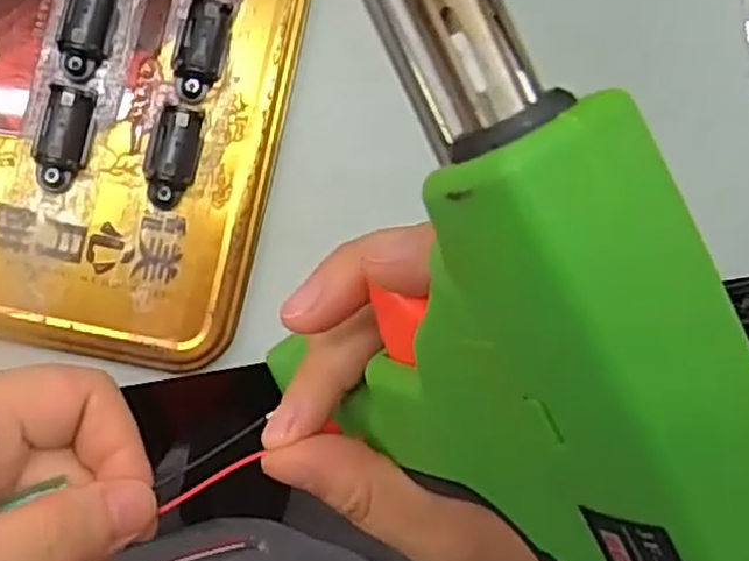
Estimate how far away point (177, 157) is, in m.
0.274
